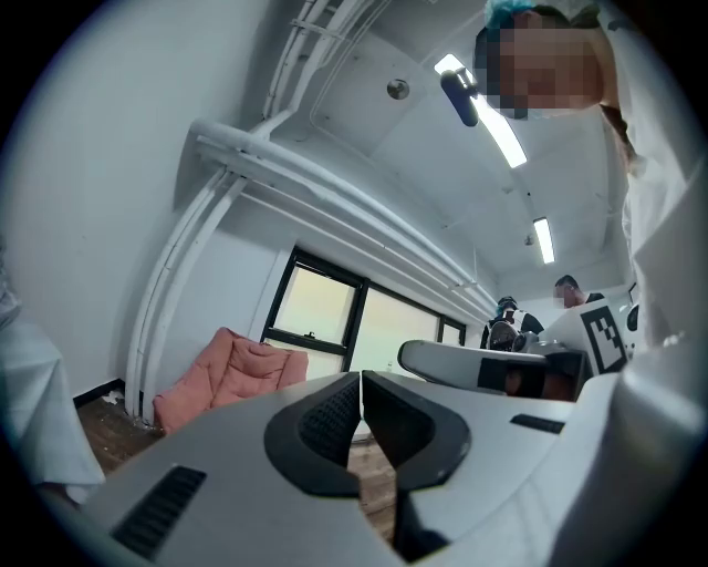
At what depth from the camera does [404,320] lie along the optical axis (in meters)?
2.275

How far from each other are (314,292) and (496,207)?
2.856 meters

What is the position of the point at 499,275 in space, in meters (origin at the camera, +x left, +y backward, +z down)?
(-3.588, -3.386, -0.263)

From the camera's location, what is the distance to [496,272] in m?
3.365

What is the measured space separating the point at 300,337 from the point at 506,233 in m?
3.563

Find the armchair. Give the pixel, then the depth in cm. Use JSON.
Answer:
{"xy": [227, 374], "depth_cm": 76.7}

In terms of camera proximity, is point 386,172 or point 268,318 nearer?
point 268,318

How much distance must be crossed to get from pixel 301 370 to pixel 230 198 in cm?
132.1

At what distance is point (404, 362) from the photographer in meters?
0.127

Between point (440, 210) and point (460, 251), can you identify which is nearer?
point (440, 210)

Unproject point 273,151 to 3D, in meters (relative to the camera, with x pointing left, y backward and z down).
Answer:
(0.538, -0.860, -0.892)

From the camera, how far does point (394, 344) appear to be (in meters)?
2.107

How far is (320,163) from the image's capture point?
1453 millimetres

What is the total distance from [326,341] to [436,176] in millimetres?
2491

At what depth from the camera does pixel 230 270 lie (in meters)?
1.104

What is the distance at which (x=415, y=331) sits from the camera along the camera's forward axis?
2.349 m

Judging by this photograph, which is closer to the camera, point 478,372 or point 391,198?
point 478,372

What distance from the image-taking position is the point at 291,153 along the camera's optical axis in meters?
0.911
